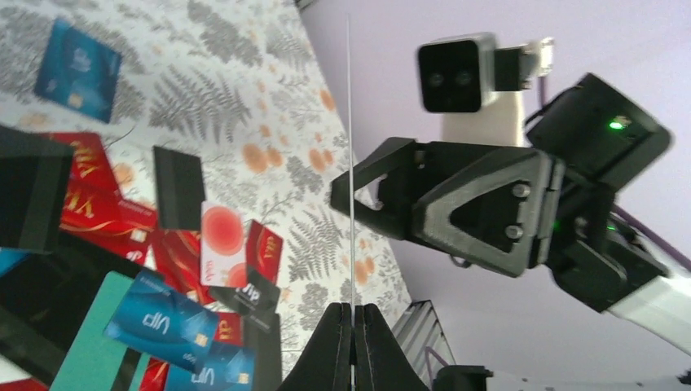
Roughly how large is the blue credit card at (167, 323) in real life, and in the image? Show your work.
Real span ~ 8.4 cm
Edges: (122, 301), (210, 345)
Apparent span = sqrt((210 - 122)**2 + (345 - 301)**2) = 98 px
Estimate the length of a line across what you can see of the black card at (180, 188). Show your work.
Real span ~ 4.8 cm
Edges: (157, 190), (204, 186)
Apparent span = sqrt((204 - 157)**2 + (190 - 186)**2) = 47 px
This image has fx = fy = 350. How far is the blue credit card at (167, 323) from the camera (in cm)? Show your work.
Distance = focal length * real span / apparent span = 350 * 8.4 / 98 = 30.0 cm
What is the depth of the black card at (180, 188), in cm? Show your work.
Distance = focal length * real span / apparent span = 350 * 4.8 / 47 = 35.7 cm
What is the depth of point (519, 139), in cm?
20.8
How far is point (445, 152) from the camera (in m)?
0.215
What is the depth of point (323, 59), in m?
0.797
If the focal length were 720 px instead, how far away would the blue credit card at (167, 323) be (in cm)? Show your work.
Distance = focal length * real span / apparent span = 720 * 8.4 / 98 = 61.7 cm
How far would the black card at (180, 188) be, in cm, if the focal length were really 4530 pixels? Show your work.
Distance = focal length * real span / apparent span = 4530 * 4.8 / 47 = 462.6 cm
